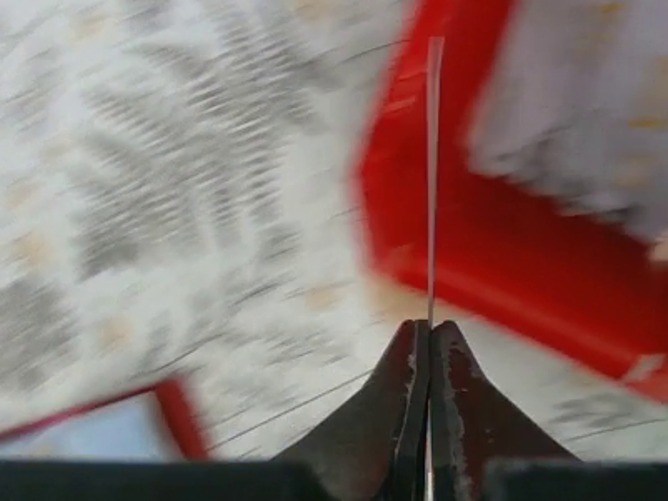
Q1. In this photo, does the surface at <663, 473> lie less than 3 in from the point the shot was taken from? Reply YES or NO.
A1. YES.

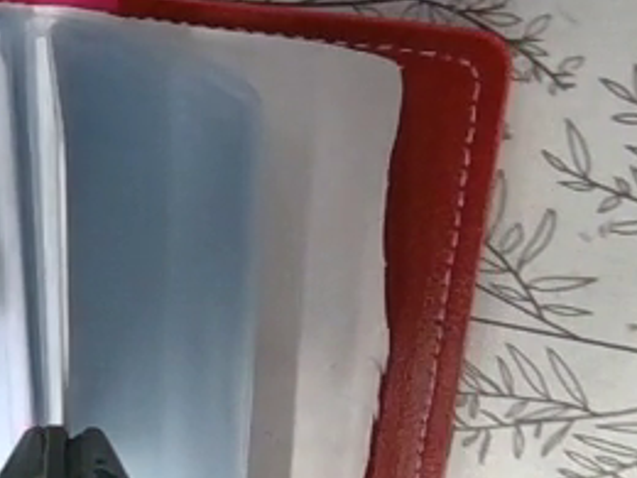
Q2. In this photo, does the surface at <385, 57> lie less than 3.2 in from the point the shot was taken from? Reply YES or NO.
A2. NO.

